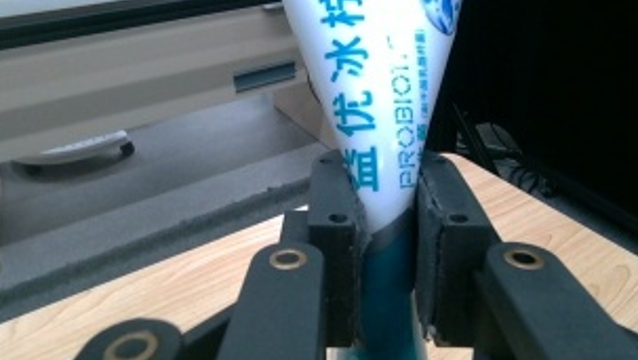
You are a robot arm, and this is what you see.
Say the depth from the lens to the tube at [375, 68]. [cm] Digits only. 8.4
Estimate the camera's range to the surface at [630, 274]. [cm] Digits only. 38.1
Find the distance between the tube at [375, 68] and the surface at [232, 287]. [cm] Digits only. 35.0
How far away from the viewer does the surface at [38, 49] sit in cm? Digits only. 116.1
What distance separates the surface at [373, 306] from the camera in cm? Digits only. 9.3
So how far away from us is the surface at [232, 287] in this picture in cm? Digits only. 40.4
